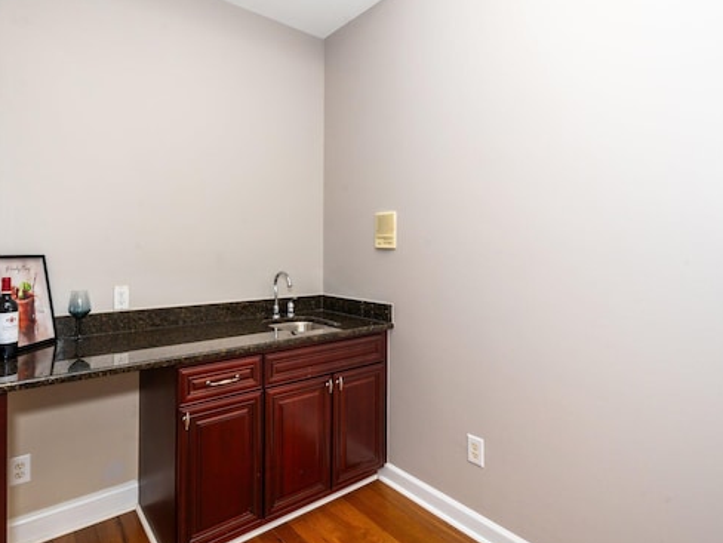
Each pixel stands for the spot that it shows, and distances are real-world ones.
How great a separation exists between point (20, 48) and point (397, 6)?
1.81 meters

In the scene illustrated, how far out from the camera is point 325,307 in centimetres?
283

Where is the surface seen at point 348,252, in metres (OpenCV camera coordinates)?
(-0.08, -0.11, 2.65)

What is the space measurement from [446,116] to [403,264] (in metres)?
0.77

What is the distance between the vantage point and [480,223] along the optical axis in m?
1.93

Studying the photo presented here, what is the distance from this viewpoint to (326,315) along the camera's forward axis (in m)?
2.67

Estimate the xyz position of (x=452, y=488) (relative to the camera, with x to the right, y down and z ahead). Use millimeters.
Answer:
(449, 1079, 2040)

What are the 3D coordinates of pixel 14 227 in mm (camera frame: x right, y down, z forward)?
(-1491, -186, 1739)

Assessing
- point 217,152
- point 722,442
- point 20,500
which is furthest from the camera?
point 217,152

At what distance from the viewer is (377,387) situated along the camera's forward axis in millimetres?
2330

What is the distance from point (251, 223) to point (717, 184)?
6.94 feet

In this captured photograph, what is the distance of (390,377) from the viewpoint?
2.38 meters

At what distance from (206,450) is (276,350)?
495 millimetres

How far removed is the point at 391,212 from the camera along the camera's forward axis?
235 centimetres

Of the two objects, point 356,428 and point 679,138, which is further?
point 356,428

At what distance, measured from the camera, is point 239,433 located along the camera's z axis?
176cm

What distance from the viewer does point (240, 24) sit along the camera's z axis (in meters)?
2.43

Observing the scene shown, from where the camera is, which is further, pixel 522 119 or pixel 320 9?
pixel 320 9

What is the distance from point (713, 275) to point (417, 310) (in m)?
1.22

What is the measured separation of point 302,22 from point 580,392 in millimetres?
2526

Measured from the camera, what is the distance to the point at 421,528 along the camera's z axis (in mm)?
1952

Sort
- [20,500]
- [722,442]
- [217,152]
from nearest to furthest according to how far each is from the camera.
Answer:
[722,442]
[20,500]
[217,152]

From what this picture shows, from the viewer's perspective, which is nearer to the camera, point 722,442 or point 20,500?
point 722,442
